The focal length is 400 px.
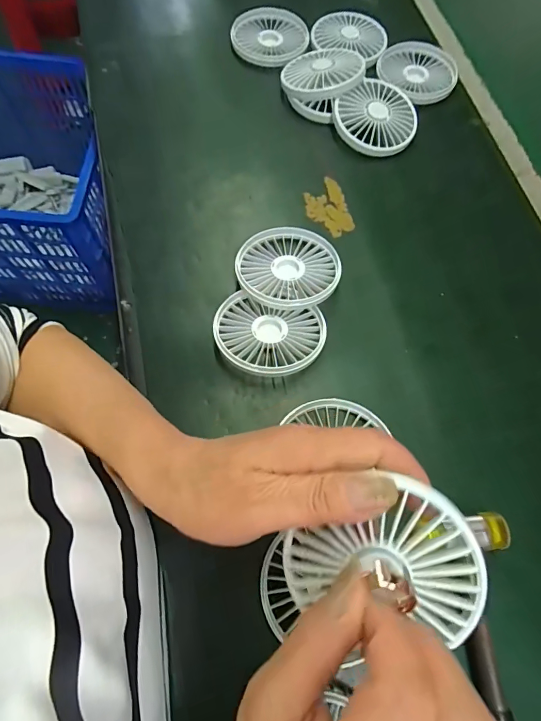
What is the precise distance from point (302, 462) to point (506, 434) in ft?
0.72

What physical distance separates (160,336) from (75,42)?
1.54m

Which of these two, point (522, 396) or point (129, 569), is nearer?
point (129, 569)

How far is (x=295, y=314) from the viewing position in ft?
1.08

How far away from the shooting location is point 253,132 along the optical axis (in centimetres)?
41.3

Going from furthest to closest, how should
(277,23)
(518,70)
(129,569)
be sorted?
(518,70) > (277,23) > (129,569)

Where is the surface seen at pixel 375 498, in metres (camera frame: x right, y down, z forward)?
(0.044, 0.058, 0.167)

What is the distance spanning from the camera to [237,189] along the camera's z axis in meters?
0.39

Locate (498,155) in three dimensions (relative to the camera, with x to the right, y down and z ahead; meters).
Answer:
(0.244, -0.219, 0.424)

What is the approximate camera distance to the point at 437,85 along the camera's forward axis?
45.5 centimetres

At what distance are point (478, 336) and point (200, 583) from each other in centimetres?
29.5

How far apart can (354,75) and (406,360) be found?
304 millimetres

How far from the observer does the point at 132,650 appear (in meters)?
0.19

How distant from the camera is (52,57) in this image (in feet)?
2.94

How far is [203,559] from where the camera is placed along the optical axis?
26.7 cm

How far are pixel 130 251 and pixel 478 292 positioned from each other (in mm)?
318

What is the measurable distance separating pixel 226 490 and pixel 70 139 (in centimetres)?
124.9

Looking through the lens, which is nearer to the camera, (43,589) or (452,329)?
(43,589)

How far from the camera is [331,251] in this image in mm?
351

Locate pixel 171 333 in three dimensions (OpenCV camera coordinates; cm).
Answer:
(-8.2, -2.2, 32.9)

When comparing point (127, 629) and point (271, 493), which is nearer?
point (271, 493)

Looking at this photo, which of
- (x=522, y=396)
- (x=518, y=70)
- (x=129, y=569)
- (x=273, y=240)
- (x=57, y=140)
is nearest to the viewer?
(x=129, y=569)

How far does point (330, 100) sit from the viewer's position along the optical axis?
41.4 cm
